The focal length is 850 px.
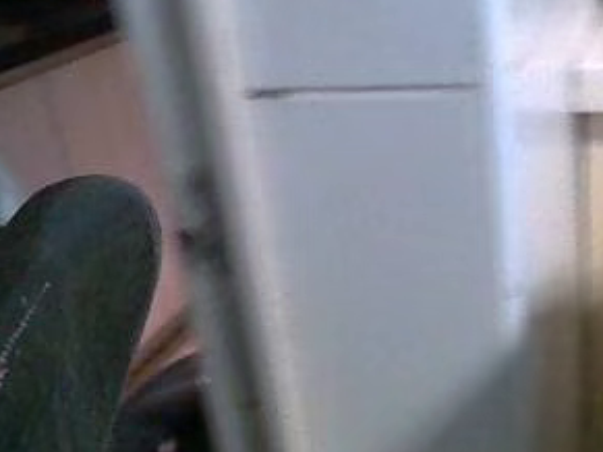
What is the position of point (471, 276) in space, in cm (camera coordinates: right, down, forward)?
(8.5, 2.6, 41.7)

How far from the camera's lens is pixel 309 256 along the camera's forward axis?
44.0cm

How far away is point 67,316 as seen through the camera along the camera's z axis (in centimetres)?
7.7

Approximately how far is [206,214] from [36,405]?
378 mm

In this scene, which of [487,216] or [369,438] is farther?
[369,438]

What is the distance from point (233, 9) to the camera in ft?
1.283

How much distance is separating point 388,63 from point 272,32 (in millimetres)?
57

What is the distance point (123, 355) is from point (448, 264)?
33.7cm

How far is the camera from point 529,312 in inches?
17.54

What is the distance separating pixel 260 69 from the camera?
15.76 inches

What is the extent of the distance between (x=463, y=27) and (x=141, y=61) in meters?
0.159

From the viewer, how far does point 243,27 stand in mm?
394

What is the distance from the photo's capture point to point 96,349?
3.31 inches

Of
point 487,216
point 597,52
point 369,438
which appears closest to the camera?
point 487,216

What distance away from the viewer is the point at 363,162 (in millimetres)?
405

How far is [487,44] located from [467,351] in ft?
0.532

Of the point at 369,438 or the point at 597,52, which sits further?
the point at 597,52

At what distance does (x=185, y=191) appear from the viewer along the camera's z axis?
44.3 centimetres

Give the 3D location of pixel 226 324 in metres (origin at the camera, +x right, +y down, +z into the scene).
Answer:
(-0.041, 0.055, 0.476)

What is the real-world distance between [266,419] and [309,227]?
0.136m

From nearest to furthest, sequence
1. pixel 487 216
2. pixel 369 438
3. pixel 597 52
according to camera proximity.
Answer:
pixel 487 216, pixel 369 438, pixel 597 52

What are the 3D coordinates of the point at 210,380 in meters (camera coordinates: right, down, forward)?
(-0.053, 0.090, 0.499)
